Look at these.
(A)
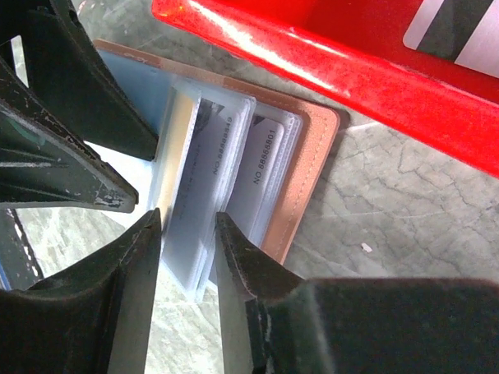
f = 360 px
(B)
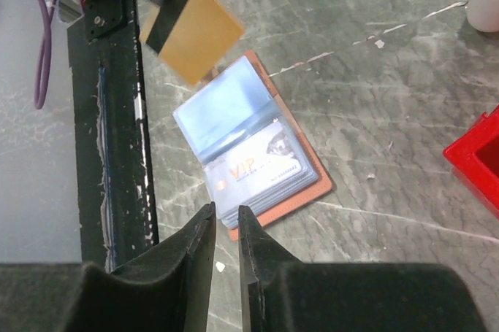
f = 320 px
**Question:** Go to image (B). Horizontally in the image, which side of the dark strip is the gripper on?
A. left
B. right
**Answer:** B

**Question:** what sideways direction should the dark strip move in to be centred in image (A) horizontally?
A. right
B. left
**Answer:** B

